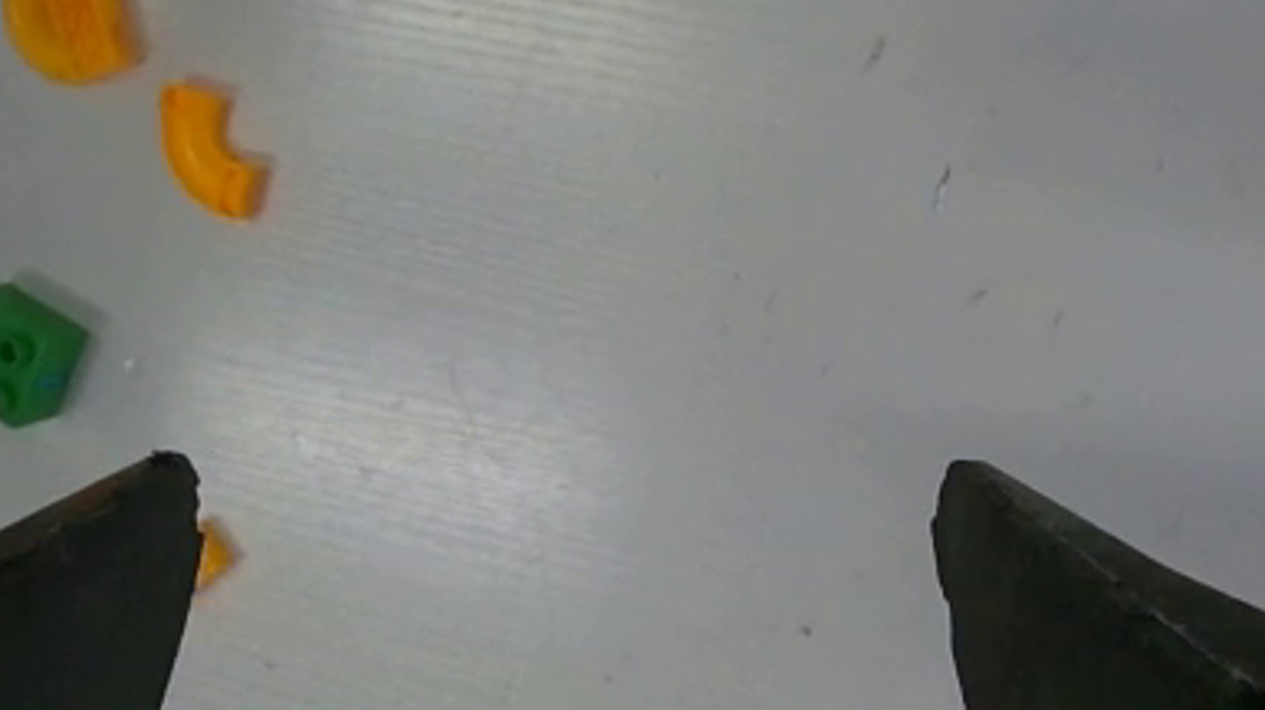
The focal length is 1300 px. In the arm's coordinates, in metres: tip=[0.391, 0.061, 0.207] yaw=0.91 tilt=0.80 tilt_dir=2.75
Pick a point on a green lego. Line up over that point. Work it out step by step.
Green lego: at (11, 353)
Spot straight below the gripper: (795, 315)
Offset right in the picture ≈ -0.226 m
Offset up in the picture ≈ -0.016 m
Picture right, in the arm's axes = (cos(yaw), sin(yaw)) = (cos(0.91), sin(0.91)) = (0.614, 0.790)
Picture up, in the arm's axes = (-sin(yaw), cos(yaw)) = (-0.790, 0.614)
Move = offset right × picture right + offset up × picture up = -0.226 × (0.614, 0.790) + (-0.016) × (-0.790, 0.614) = (-0.126, -0.188) m
Target = tip + move = (0.391, 0.061) + (-0.126, -0.188) = (0.265, -0.127) m
Distance to move = √((-0.126)² + (-0.188)²) = 0.226 m
Lined up before the move (within 0.02 m)? 0.226 ≥ 0.02, so no
